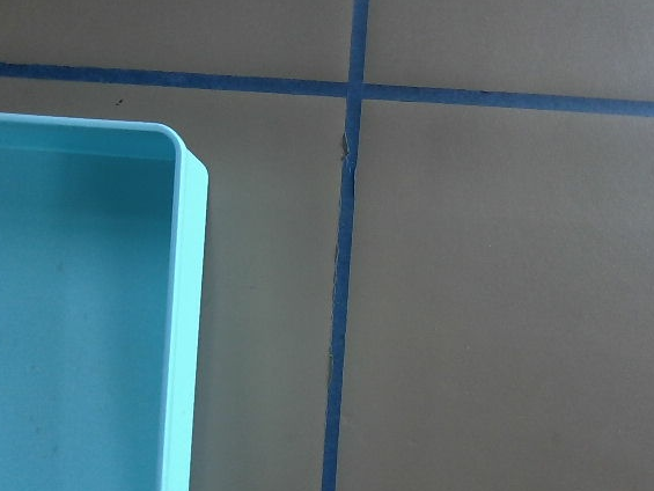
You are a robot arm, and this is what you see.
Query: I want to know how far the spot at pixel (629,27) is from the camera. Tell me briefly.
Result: It's 365 mm away.
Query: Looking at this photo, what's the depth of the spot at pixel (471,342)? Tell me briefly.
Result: Depth: 378 mm.
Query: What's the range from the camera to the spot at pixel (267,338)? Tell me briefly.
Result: Roughly 378 mm from the viewpoint.
